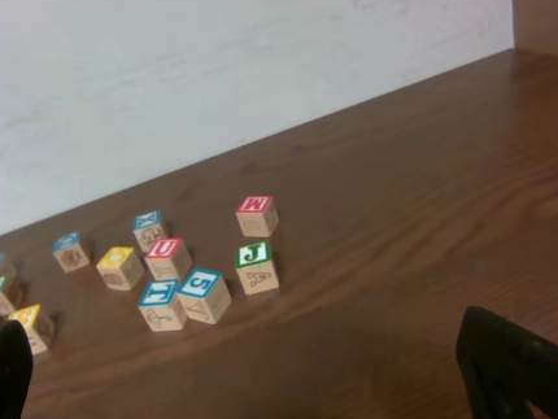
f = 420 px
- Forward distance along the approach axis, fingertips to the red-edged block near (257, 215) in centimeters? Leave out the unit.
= 29.7
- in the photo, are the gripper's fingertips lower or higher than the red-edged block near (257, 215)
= lower
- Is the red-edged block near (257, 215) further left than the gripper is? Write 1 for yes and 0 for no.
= 0
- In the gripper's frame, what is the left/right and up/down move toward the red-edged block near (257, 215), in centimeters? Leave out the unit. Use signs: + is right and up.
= [2.0, -11.2]
